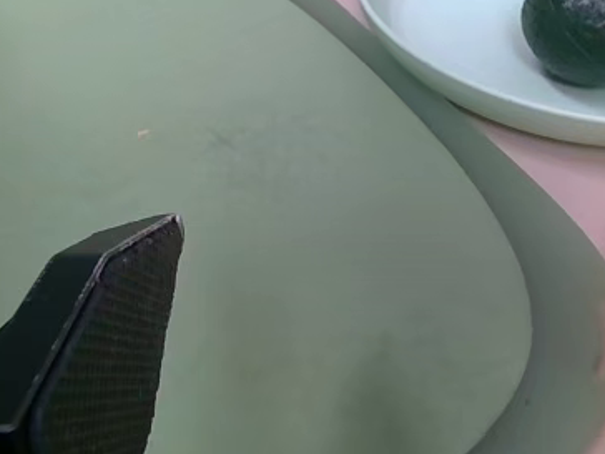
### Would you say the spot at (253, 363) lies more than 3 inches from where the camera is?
yep

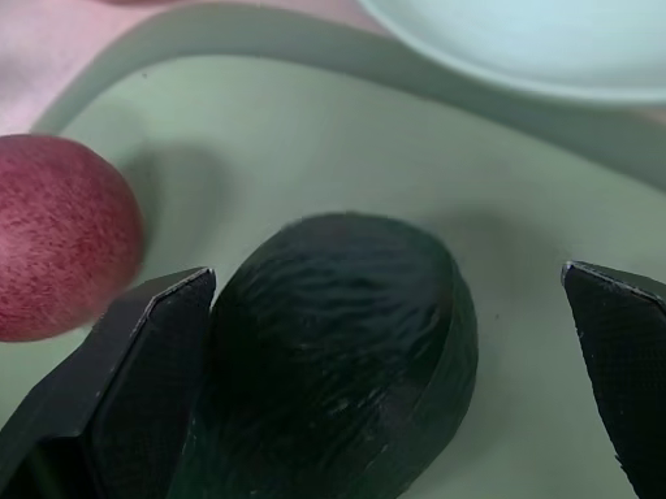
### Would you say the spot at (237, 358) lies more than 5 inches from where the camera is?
nope

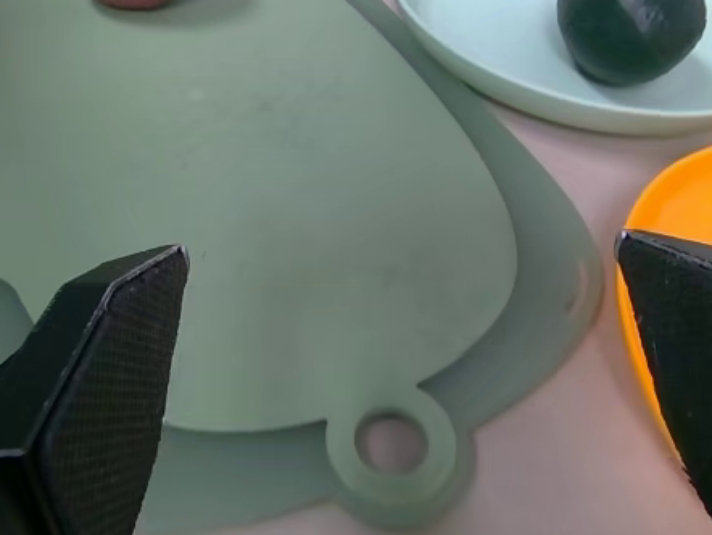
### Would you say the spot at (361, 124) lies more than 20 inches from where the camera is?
nope

